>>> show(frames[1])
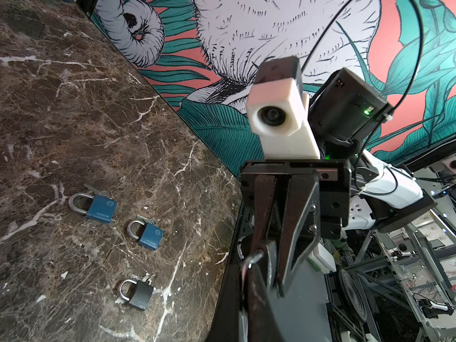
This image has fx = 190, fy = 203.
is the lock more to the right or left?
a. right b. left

b.

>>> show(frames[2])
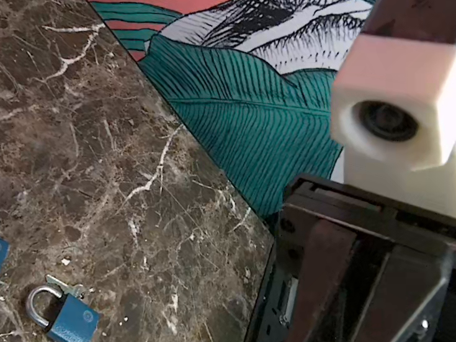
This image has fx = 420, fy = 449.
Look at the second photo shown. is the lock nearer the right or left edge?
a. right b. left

b.

